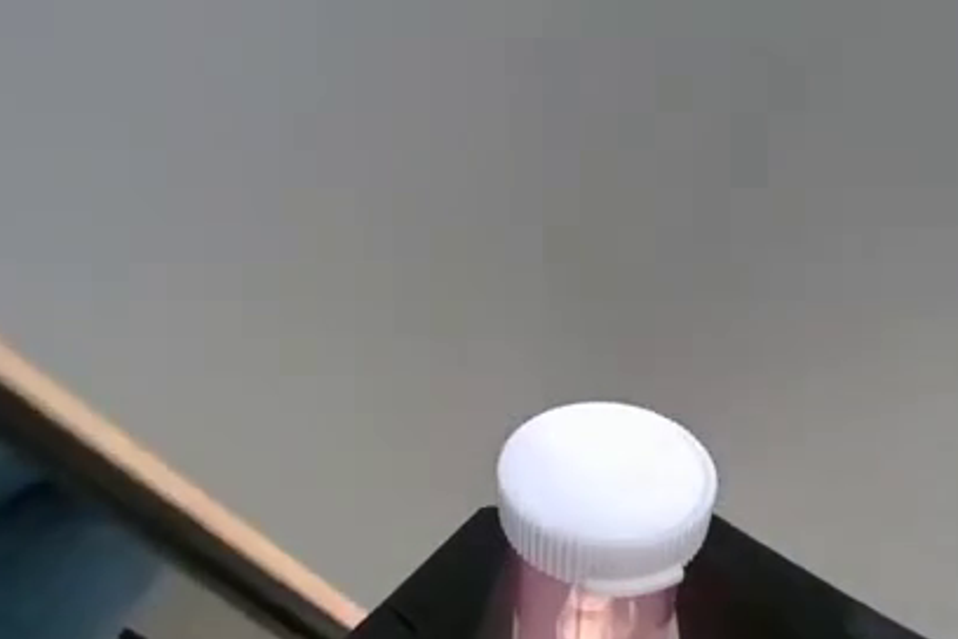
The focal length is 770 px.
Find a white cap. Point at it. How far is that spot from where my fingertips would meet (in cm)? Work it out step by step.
Where the fingertips would meet: at (608, 549), depth ≈ 10.9 cm
White cap: at (606, 468), depth ≈ 9.1 cm
Ahead = object depth - fingertip depth = 9.1 - 10.9 = -1.8 cm
Right of the fingertips ≈ -0.2 cm
Down from the fingertips ≈ -1.3 cm
Straight-line distance = √(ahead² + right² + down²) = √((-1.8)² + (-0.2)² + (-1.3)²) = 2.2 cm
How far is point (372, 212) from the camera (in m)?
0.12
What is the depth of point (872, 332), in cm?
11.2
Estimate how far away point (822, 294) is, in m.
0.11
